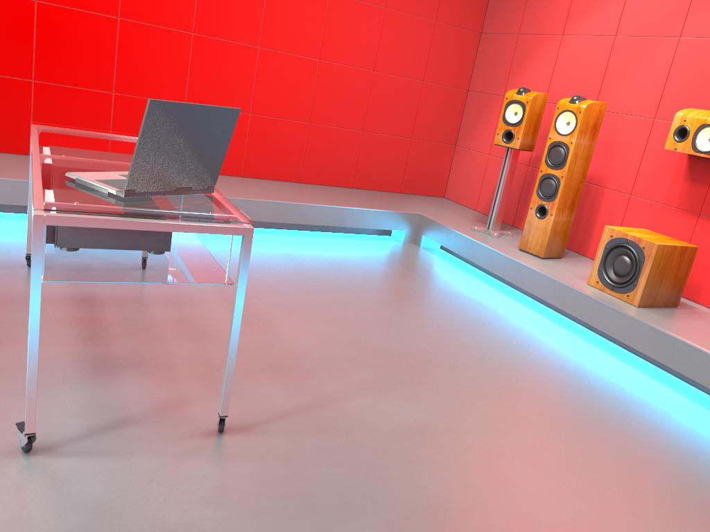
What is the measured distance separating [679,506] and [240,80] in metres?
3.95

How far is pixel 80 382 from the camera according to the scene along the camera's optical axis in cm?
205

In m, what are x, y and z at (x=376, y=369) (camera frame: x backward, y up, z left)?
(-2.57, -0.43, -0.09)

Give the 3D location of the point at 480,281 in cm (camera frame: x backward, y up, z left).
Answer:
(-419, -11, -86)

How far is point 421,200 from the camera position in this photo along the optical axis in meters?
5.47

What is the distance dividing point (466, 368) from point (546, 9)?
335cm

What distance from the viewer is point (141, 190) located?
1.73 meters

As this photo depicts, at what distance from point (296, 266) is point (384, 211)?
1175 mm

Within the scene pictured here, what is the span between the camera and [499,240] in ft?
14.3

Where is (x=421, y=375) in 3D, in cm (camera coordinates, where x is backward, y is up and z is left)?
(-259, -46, -28)

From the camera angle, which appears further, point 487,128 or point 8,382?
point 487,128

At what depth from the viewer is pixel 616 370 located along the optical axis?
3.06 metres

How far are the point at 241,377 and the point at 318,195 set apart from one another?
2.66m

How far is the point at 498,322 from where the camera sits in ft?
11.3

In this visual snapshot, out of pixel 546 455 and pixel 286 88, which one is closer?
pixel 546 455

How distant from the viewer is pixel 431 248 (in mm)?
4866

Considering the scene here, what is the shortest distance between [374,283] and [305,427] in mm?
1732

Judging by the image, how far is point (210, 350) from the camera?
2458 mm

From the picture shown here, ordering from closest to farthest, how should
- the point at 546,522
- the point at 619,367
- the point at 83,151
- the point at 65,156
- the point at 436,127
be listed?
1. the point at 546,522
2. the point at 65,156
3. the point at 83,151
4. the point at 619,367
5. the point at 436,127

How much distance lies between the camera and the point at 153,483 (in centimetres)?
164

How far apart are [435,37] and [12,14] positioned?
319cm

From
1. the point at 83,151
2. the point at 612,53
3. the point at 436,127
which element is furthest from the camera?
the point at 436,127

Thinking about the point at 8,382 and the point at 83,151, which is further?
the point at 83,151
